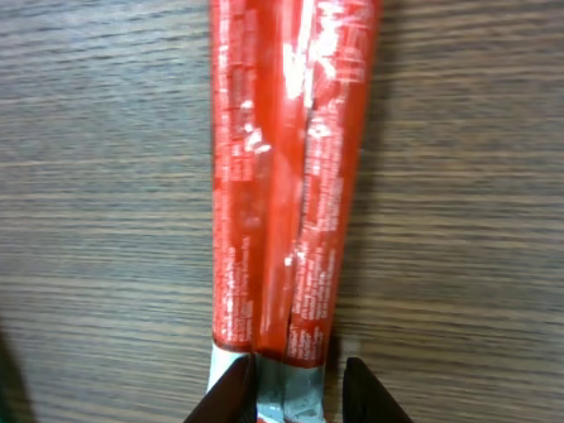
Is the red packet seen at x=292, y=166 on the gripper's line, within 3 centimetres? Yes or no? No
